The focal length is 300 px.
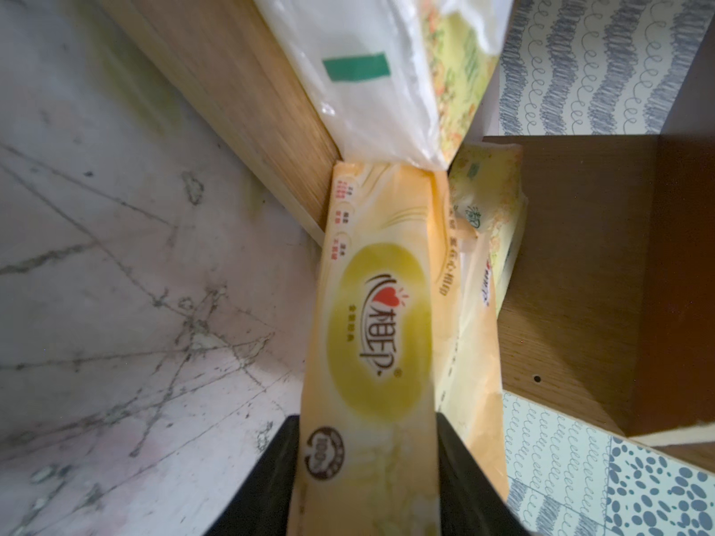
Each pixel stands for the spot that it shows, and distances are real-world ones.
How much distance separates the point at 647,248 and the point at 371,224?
0.901ft

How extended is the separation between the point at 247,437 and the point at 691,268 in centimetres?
24.2

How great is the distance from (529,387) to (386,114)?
235 millimetres

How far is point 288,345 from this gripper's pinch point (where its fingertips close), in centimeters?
6.6

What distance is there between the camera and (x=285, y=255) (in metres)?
0.14

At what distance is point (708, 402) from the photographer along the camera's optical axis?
0.12 m

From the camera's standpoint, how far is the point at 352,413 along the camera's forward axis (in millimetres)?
77

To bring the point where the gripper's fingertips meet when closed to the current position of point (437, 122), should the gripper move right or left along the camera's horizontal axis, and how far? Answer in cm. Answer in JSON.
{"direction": "right", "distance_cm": 2.0}

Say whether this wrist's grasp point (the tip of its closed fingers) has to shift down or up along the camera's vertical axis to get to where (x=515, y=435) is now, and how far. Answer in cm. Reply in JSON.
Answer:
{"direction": "down", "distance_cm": 29.3}

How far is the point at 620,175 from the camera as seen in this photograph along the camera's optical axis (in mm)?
273

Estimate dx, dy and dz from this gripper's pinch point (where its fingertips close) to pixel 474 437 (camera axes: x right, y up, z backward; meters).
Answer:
(0.049, -0.021, -0.035)

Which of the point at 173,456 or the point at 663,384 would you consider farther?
the point at 663,384

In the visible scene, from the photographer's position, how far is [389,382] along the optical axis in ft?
0.26

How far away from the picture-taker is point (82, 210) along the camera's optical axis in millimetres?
77

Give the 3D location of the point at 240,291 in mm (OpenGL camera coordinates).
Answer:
(-46, -8, -120)

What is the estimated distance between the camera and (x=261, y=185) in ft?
0.39

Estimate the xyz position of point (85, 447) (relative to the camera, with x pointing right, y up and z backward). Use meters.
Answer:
(-0.077, -0.048, -0.089)

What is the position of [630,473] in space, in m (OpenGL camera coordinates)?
(0.512, -0.361, -0.558)

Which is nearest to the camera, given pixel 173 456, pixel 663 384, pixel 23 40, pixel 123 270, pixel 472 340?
pixel 23 40

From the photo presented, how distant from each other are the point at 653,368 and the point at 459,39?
0.22m

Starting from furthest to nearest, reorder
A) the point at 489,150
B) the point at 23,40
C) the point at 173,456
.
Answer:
1. the point at 489,150
2. the point at 173,456
3. the point at 23,40

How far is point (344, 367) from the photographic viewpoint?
0.266 feet

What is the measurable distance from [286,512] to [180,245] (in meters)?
0.08

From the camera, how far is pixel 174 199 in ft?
0.31

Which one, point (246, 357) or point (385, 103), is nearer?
point (385, 103)

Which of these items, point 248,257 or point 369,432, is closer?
point 369,432
